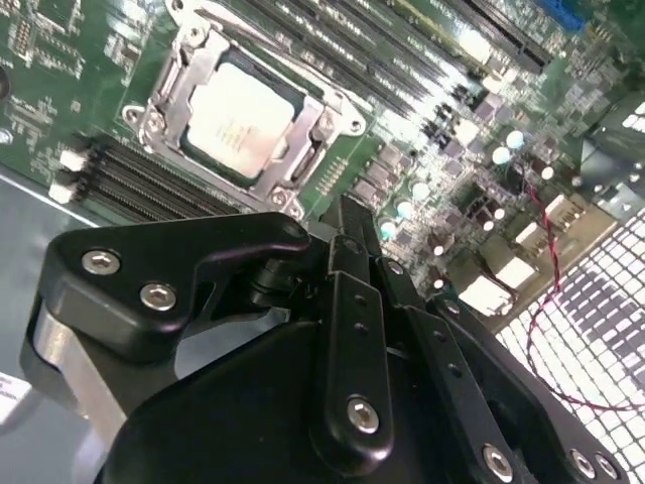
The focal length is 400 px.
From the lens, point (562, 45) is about 0.176 m away.
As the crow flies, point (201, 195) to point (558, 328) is 0.187 m.
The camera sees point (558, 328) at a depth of 0.177 m.
